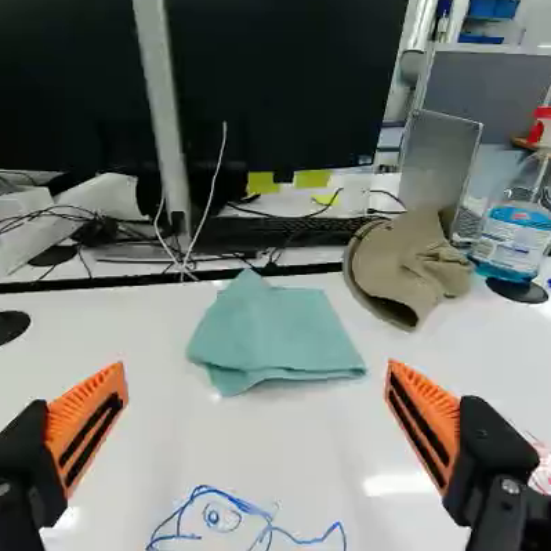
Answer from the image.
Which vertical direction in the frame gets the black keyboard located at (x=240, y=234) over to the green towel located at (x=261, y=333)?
down

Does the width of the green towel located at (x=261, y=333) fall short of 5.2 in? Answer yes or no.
No.

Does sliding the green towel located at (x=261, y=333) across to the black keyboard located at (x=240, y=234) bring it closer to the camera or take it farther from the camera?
farther

